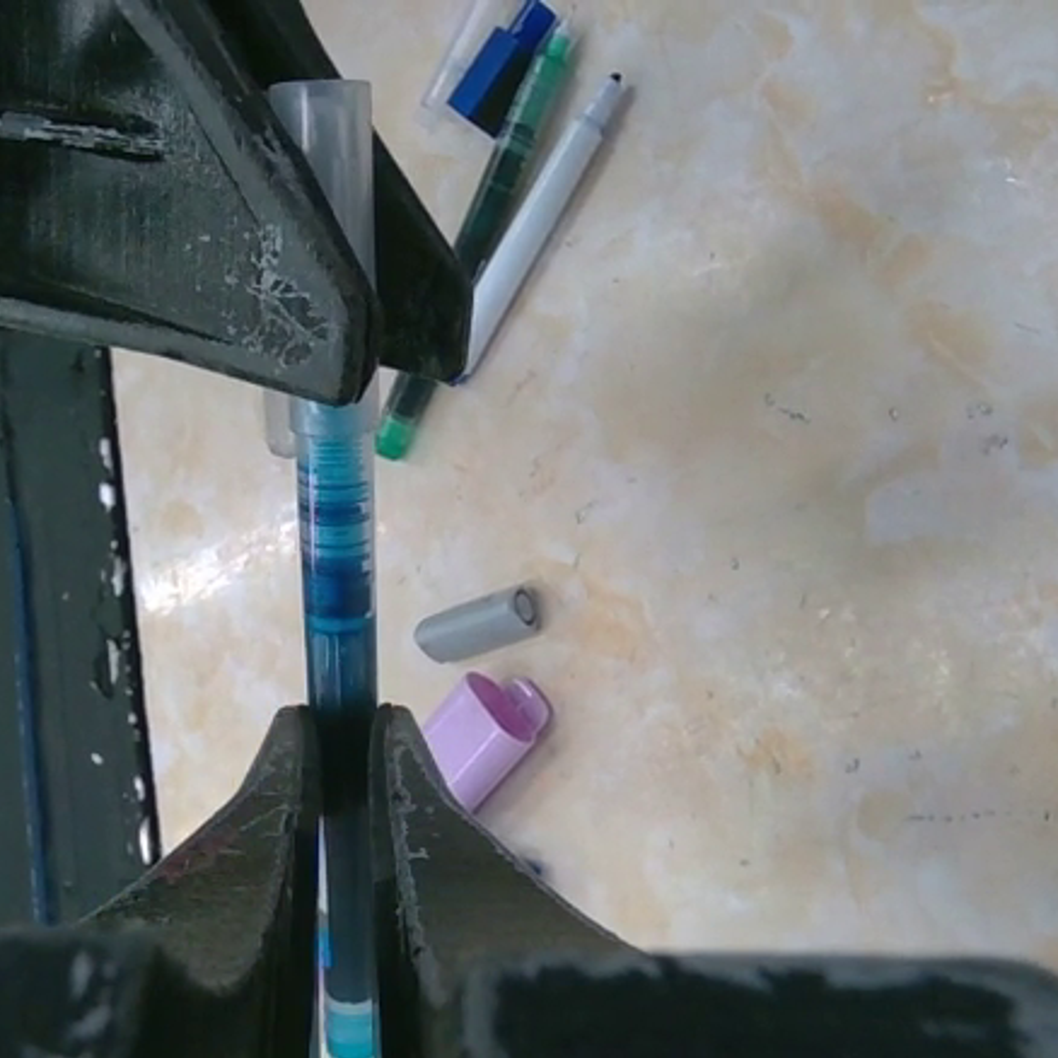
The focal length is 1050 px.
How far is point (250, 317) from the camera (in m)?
0.119
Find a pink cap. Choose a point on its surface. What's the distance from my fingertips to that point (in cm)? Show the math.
Where the fingertips would meet: pixel (354, 731), depth ~ 14.9 cm
Pink cap: pixel (484, 725), depth ~ 24.4 cm
Ahead = object depth - fingertip depth = 24.4 - 14.9 = 9.5 cm
Right of the fingertips ~ 2.8 cm
Down from the fingertips ~ 1.2 cm
Distance = sqrt(ahead**2 + right**2 + down**2) = sqrt(9.5**2 + 2.8**2 + 1.2**2) = 10.0 cm
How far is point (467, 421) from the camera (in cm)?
27.9
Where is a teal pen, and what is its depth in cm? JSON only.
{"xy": [491, 199], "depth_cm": 27.2}
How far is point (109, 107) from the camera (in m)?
0.123
